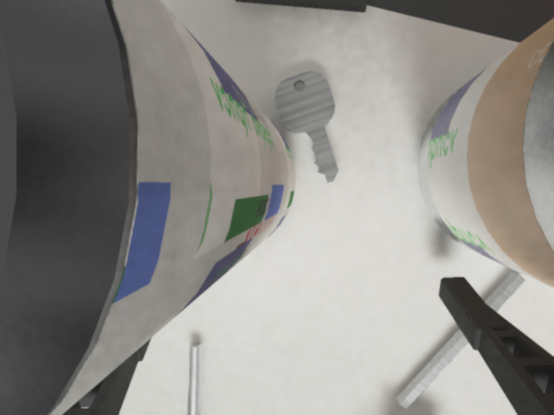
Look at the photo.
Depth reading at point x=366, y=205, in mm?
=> 151
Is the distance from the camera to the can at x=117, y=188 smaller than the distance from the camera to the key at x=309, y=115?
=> Yes
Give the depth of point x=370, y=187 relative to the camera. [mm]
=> 151
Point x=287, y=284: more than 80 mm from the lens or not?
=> Yes
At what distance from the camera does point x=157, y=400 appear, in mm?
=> 164
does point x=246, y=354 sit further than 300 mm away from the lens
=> No
